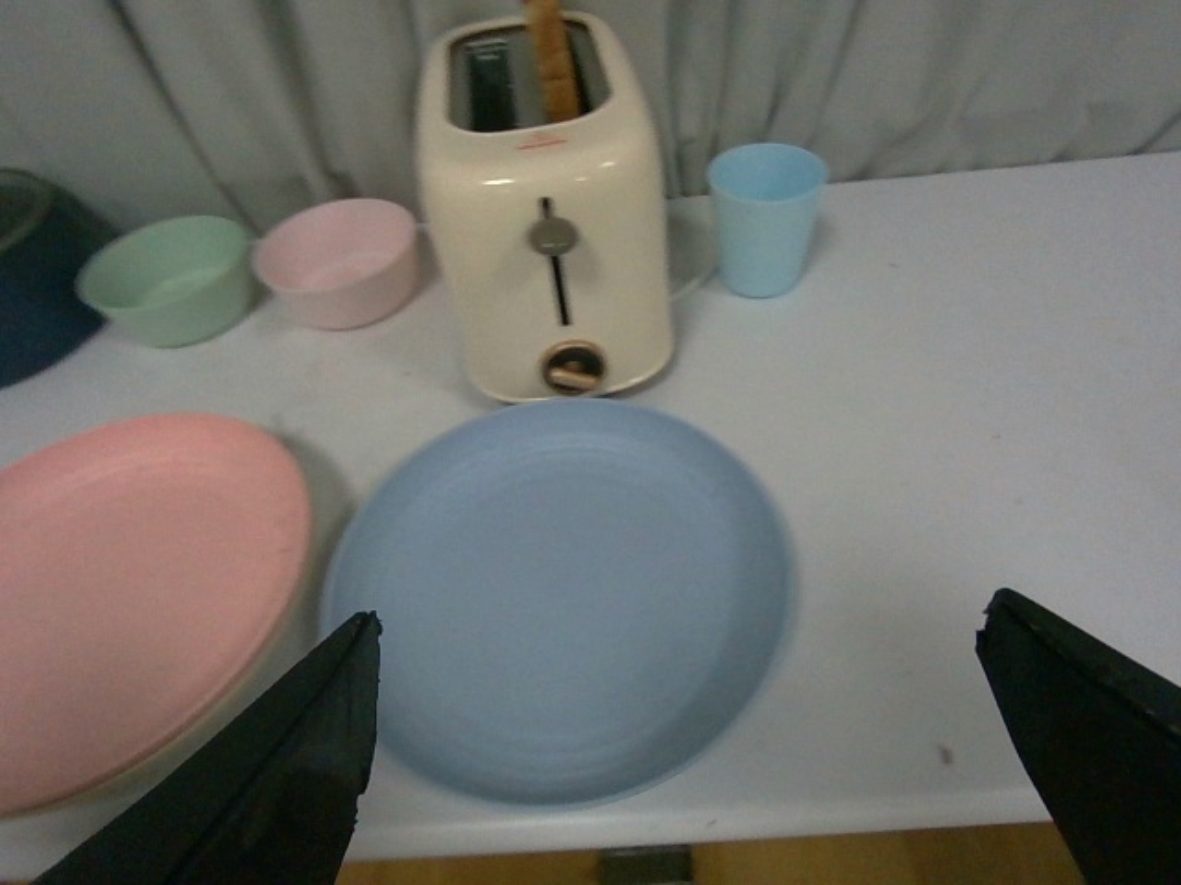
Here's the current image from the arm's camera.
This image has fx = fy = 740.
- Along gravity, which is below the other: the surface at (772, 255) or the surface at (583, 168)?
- the surface at (772, 255)
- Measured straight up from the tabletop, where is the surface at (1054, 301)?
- 0.0 cm
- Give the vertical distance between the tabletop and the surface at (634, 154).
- 15.4 cm
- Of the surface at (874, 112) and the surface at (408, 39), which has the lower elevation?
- the surface at (874, 112)
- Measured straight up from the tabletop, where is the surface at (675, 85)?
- 10.3 cm
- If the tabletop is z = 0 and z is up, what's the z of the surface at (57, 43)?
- 17.6 cm
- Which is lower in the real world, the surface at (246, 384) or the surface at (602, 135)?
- the surface at (246, 384)
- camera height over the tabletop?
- 33.7 cm
